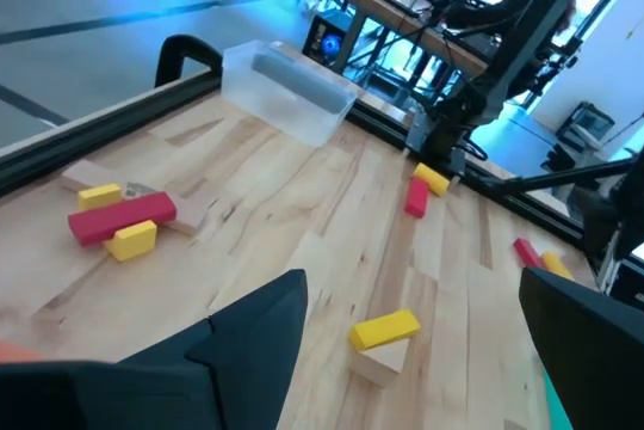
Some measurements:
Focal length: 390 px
If my eyes are on the red block seen at column 94, row 225 and I'm where the camera is, should I glance left or right to spot the wood block seen at column 376, row 363?
(A) left
(B) right
(B) right
A list of the two items meant to run from left to right was accidentally written right to left. Which item heads that mistaken list, the red block seen at column 94, row 225 or the yellow block seen at column 391, row 327?
(A) the yellow block
(B) the red block
(A) the yellow block
